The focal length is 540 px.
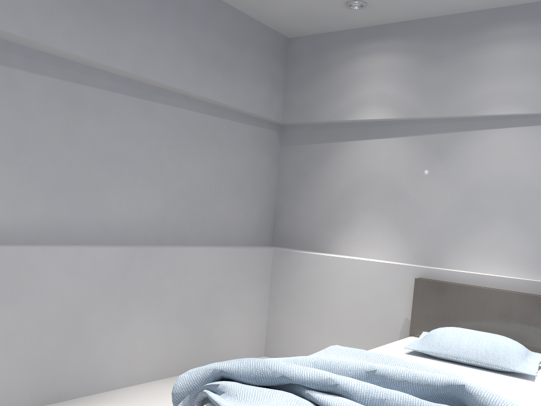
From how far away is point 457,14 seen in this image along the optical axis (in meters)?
3.92

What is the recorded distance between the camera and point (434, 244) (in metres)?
3.98

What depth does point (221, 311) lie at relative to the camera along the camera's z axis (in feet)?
13.4

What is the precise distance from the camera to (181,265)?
12.4 feet

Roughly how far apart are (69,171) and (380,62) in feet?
8.15

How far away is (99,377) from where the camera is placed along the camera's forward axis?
3311mm

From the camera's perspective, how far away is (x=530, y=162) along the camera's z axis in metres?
3.62

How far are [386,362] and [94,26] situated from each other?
2.48 metres

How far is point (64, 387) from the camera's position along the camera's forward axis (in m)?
3.14

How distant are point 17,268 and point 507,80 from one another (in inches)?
130

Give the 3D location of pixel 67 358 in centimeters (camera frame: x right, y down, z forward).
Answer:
(-118, 91, 314)

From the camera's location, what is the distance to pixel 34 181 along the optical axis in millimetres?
3064

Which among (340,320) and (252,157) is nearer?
(340,320)

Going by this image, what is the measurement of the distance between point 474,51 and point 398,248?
1.53 m

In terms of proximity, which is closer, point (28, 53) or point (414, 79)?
point (28, 53)

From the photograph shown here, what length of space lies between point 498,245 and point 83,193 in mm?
2766

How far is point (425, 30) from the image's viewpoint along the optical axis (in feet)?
13.3

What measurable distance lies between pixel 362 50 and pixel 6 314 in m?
3.18

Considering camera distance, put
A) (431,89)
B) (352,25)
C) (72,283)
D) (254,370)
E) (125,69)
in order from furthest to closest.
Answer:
(352,25) → (431,89) → (125,69) → (72,283) → (254,370)

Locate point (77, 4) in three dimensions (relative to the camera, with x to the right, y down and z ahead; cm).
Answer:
(-109, -112, 306)

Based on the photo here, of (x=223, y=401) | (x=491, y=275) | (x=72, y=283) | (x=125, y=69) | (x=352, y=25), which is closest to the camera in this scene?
(x=223, y=401)

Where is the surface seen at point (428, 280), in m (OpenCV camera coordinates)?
(1.10, 0.54, 3.76)

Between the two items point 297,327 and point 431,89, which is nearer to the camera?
point 431,89
